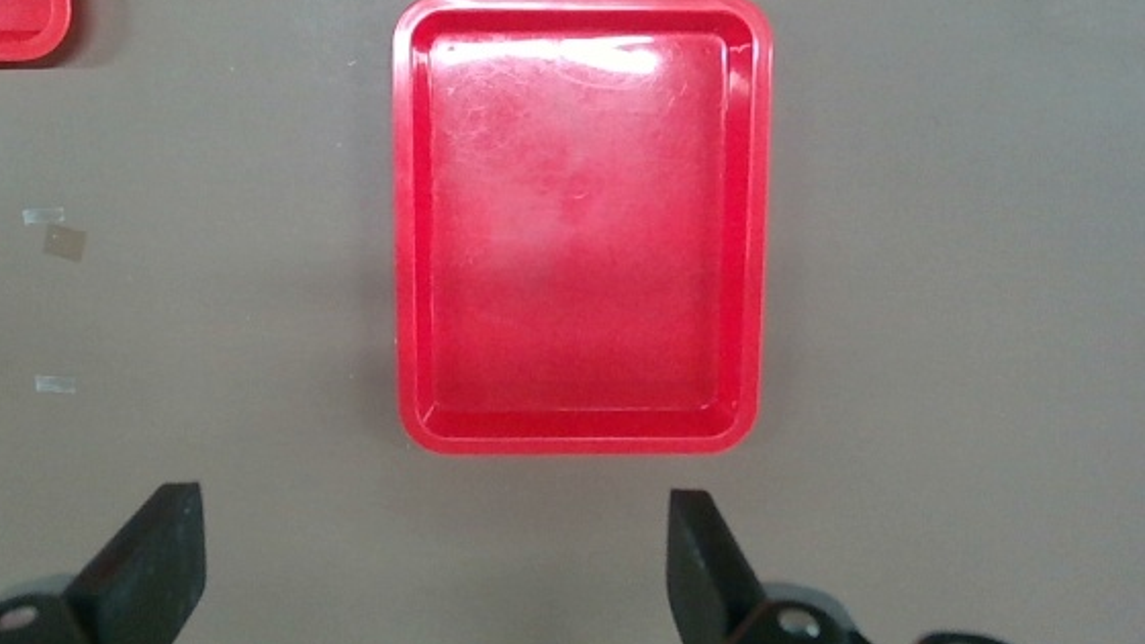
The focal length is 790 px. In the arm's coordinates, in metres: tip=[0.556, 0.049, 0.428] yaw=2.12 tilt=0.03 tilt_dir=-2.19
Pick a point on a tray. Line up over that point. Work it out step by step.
Tray: at (583, 131)
Going straight down, the gripper lands at: (483, 248)
Gap right in the image ≈ 0.075 m
Gap up in the image ≈ 0.086 m
Image right, in the arm's axes = (cos(yaw), sin(yaw)) = (cos(2.12), sin(2.12)) = (-0.522, 0.853)
Image up, in the arm's axes = (-sin(yaw), cos(yaw)) = (-0.853, -0.522)
Move = gap right × image right + gap up × image up = 0.075 × (-0.522, 0.853) + 0.086 × (-0.853, -0.522) = (-0.113, 0.019) m
New position = tip + move = (0.556, 0.049) + (-0.113, 0.019) = (0.443, 0.068) m
Distance to move = √((-0.113)² + 0.019²) = 0.115 m
Lined up to begin with (within 0.02 m)? 0.115 ≥ 0.02, so no
